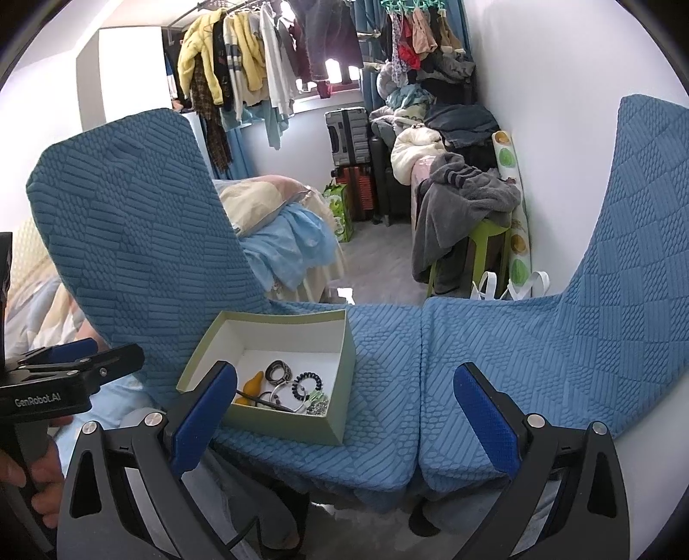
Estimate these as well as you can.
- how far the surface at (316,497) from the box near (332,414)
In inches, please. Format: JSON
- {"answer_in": 20.4}
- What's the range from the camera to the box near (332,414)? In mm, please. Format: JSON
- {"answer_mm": 290}
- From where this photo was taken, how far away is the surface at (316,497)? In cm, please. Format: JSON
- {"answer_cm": 56.4}
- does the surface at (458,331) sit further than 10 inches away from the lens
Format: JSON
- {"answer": true}
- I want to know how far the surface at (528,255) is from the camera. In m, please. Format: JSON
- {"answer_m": 0.823}
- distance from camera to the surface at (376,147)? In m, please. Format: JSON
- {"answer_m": 1.489}
